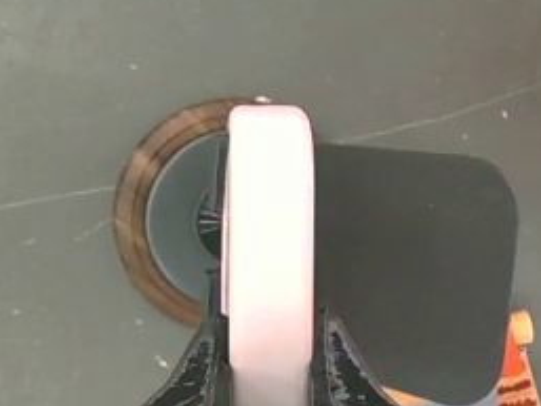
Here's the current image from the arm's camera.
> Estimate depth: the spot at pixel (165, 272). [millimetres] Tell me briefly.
From the viewpoint of this photo, the spot at pixel (165, 272) is 322 millimetres away.
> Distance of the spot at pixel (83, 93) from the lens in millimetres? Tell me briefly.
Measured from the camera, the spot at pixel (83, 93) is 316 millimetres away.
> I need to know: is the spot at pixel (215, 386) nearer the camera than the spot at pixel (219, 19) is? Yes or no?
yes
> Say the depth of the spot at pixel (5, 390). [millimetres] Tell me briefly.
Measured from the camera, the spot at pixel (5, 390) is 323 millimetres away.
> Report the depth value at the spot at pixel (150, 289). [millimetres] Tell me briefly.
From the viewpoint of this photo, the spot at pixel (150, 289) is 325 millimetres away.
